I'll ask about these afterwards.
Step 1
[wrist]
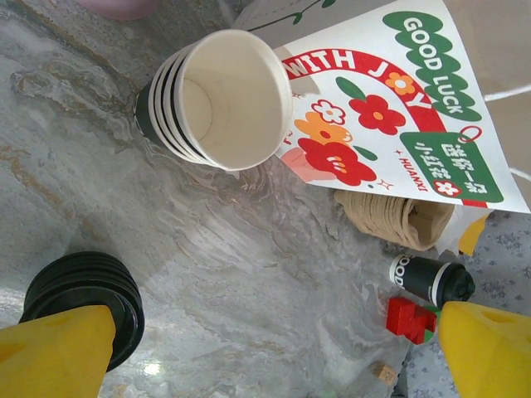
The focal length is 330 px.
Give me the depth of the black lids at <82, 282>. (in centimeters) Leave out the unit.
25.2
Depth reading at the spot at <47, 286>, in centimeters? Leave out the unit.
25.1
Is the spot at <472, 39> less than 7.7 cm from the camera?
No.
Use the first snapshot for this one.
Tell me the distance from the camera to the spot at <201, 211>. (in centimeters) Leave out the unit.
38.5
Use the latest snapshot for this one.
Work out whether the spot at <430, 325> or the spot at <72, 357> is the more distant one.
spot at <430, 325>
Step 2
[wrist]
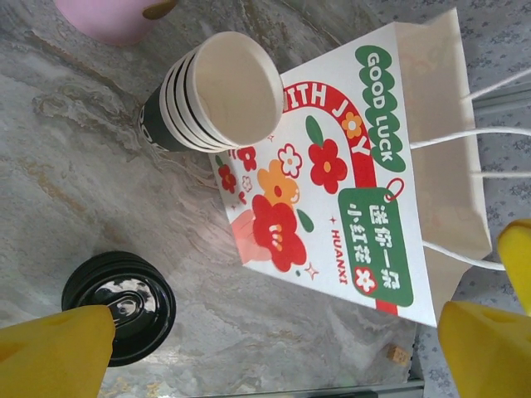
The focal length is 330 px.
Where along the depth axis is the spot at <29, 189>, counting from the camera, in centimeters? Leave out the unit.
30.0
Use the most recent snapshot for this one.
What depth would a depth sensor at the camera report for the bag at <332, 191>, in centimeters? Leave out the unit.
28.1
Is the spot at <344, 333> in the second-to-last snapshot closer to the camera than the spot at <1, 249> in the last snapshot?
No.
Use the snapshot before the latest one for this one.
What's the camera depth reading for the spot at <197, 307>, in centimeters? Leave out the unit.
40.2
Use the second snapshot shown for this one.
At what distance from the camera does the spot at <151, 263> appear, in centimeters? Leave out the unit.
37.2
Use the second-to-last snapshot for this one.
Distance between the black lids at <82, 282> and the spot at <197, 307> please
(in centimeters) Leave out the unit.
17.4
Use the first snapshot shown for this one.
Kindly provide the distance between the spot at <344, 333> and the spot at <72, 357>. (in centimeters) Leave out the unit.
57.5
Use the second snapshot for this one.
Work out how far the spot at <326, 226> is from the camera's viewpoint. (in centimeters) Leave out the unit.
29.8
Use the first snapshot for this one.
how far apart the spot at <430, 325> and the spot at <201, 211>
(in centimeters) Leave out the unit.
54.8
